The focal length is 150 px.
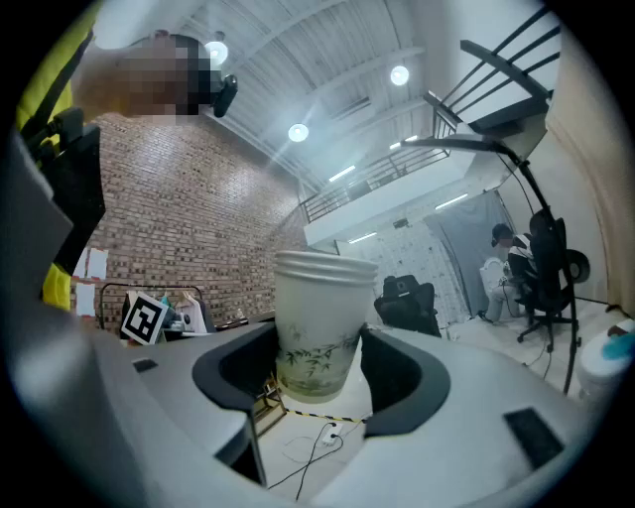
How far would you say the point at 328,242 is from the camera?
13.063 feet

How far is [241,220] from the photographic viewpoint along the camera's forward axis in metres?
2.39

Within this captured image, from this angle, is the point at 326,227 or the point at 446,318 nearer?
the point at 446,318

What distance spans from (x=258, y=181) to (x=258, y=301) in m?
2.62

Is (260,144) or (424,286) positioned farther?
(260,144)

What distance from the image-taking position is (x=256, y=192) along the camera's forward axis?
294.5cm

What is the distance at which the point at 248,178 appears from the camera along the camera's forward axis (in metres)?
2.86

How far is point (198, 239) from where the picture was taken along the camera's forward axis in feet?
5.46

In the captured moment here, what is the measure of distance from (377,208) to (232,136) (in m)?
3.88

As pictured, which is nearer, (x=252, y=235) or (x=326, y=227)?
(x=252, y=235)

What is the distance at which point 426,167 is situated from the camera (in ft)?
8.55

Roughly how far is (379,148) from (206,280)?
648.1 cm

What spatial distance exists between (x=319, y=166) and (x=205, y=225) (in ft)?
14.73

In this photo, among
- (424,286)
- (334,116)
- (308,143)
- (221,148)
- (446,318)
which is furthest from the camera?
(308,143)

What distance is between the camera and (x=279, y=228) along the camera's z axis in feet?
10.61

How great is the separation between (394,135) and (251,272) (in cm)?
628.6

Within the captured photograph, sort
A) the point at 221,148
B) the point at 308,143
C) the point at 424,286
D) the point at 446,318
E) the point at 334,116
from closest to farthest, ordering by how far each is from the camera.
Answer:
the point at 424,286, the point at 446,318, the point at 221,148, the point at 334,116, the point at 308,143

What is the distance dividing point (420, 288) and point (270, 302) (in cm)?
214.4

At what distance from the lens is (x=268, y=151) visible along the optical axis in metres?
3.78

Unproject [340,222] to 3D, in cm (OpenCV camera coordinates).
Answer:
(54.2, -70.0, 361.0)

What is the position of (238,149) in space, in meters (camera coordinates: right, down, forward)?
(-1.871, -2.381, 2.847)

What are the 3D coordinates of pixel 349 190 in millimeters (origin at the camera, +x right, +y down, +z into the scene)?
(814, -1583, 3726)

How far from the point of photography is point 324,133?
3834mm
